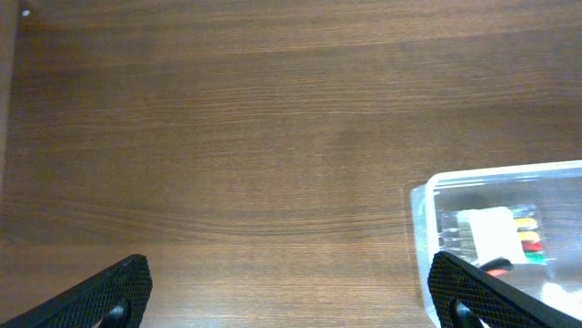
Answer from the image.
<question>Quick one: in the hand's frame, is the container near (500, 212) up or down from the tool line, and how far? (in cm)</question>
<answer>13.3 cm down</answer>
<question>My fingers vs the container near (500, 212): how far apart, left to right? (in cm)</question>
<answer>25.0 cm to the right</answer>
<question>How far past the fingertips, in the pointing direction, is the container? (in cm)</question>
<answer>21.9 cm</answer>
